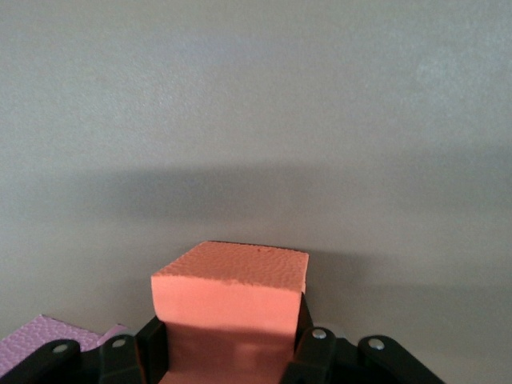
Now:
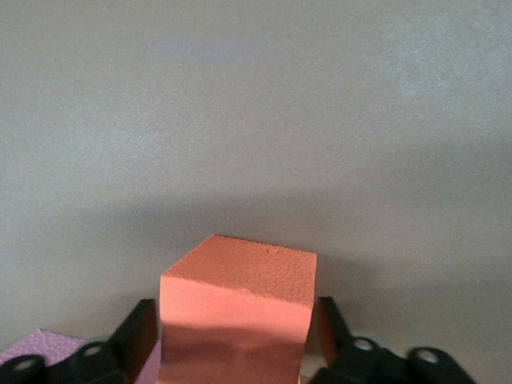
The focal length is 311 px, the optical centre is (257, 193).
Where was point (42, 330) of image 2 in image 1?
[44, 315]
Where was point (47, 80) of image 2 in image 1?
[65, 71]
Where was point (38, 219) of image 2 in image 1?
[47, 209]
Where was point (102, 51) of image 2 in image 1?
[126, 48]
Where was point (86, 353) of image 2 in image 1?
on the gripper
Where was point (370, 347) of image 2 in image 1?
on the gripper
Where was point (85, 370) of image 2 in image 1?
on the gripper
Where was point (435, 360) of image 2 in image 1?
on the gripper
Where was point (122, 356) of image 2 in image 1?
on the gripper
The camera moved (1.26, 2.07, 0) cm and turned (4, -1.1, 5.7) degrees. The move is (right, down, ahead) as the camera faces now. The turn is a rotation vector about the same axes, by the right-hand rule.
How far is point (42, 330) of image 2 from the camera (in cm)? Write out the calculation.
Match in image 1: (44, 315)
Lens distortion: small
With the camera's turn undone = (44, 315) rotated by (-4, 1.1, -5.7) degrees = (60, 360)
Disparity in y = 360 - 330 = 30 px
Pixels from centre = 360 - 193 = 167 px
Depth = (focal length * move down - pixels from centre * move ahead) / disparity = (311 * 2.07 - 167 * 0) / 30 = (643.77 - 0) / 30 = 643.77 / 30 = 21.5 cm
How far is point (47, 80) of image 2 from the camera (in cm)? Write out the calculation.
Match in image 1: (65, 71)
Lens distortion: small
With the camera's turn undone = (65, 71) rotated by (-4, 1.1, -5.7) degrees = (68, 115)
Disparity in y = 115 - 80 = 35 px
Pixels from centre = 115 - 193 = -78 px
Depth = (focal length * move down - pixels from centre * move ahead) / disparity = (311 * 2.07 - (-78) * 0) / 35 = (643.77 - 0) / 35 = 643.77 / 35 = 18.4 cm
